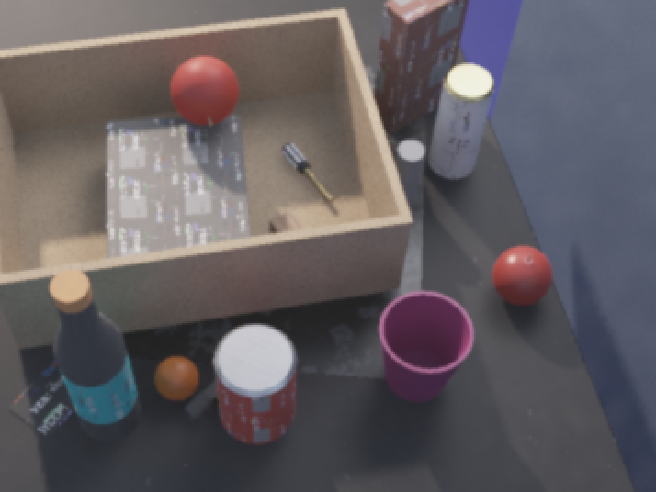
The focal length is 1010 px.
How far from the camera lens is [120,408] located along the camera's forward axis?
917 mm

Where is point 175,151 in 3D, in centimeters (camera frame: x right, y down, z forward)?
(-16.4, -10.1, 109.0)

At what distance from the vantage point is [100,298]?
97.1 centimetres

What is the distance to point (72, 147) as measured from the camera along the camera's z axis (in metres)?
1.17

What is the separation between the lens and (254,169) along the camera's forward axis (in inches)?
45.61

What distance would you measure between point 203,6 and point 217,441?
610 millimetres

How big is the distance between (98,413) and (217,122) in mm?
354

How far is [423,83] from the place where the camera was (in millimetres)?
1169

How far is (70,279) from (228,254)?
19.9cm

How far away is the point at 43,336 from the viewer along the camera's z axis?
3.295 feet

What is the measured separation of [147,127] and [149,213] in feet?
0.39

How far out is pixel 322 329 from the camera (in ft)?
3.42

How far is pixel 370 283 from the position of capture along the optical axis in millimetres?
1055

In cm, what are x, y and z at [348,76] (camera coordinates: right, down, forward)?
(2.2, -18.8, 113.3)

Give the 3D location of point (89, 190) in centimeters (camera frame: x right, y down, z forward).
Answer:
(-26.8, -6.3, 113.1)

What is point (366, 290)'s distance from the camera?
1065 millimetres
